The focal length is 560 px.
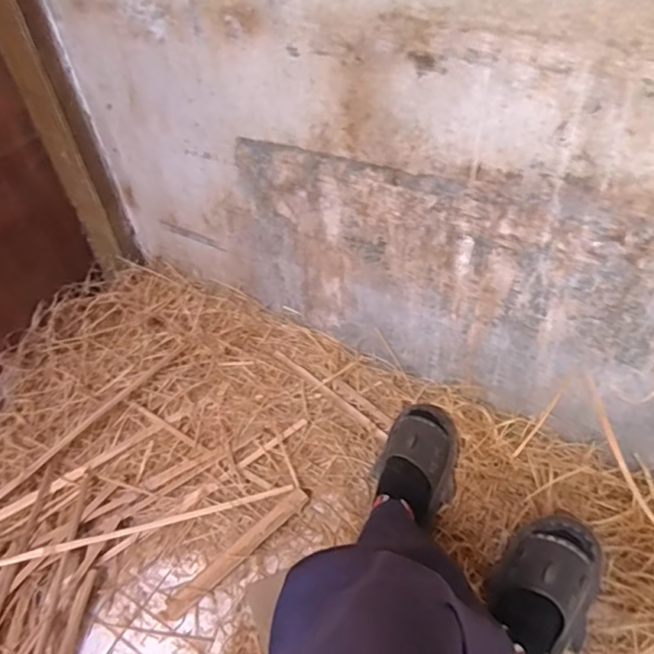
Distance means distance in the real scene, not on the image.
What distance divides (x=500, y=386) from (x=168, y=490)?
670 millimetres

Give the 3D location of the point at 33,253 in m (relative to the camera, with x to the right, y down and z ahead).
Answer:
(-0.652, -0.164, 1.238)

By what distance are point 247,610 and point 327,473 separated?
0.917ft

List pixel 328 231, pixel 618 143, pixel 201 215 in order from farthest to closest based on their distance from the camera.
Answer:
pixel 201 215
pixel 328 231
pixel 618 143

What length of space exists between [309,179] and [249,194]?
0.147m

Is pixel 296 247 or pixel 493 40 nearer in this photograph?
pixel 493 40

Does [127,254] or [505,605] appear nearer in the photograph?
[505,605]

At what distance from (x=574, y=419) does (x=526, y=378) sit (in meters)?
0.108

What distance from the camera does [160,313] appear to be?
123.0 cm

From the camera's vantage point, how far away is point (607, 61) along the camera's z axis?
59.6cm

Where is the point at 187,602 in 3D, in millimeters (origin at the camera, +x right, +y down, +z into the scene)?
(-242, 478, 966)

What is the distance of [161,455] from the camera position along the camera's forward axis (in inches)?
45.36

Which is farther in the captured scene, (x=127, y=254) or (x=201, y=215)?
(x=127, y=254)

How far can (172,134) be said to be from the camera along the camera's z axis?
1028 mm

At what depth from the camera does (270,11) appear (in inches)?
30.15

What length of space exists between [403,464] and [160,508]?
476mm

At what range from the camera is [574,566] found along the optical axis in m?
0.822

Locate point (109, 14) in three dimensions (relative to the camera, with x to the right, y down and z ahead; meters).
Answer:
(-0.355, -0.510, 0.909)

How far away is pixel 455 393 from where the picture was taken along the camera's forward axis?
3.600 ft

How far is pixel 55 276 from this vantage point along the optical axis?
50.55 inches

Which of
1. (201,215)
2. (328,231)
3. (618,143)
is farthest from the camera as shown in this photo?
(201,215)

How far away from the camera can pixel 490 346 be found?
96.3 centimetres

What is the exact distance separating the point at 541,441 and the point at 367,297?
16.15 inches
